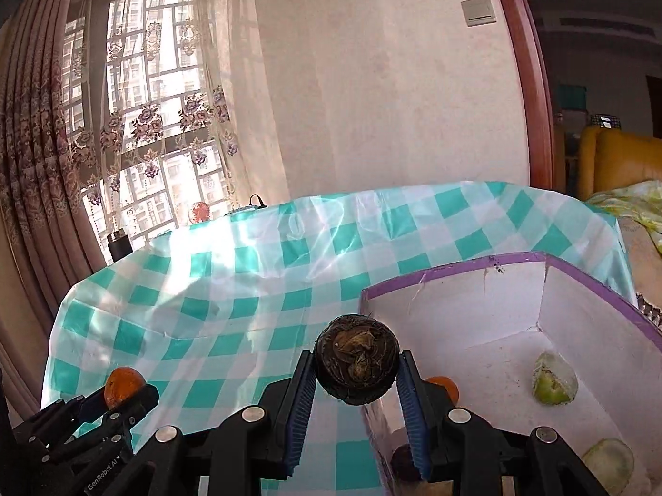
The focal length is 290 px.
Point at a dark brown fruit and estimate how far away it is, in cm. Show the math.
Pixel: (357, 351)
Edge pixels: (336, 397), (376, 320)
Apparent size = √((376 − 336)² + (397 − 320)²) = 87 px
True size ≈ 3.5 cm
Depth = focal length × true size ÷ apparent size = 290 × 3.5 ÷ 87 = 11.7 cm
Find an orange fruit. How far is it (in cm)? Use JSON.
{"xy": [124, 381], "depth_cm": 15.4}
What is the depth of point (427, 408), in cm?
7.7
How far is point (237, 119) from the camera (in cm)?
107.3
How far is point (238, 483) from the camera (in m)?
0.048
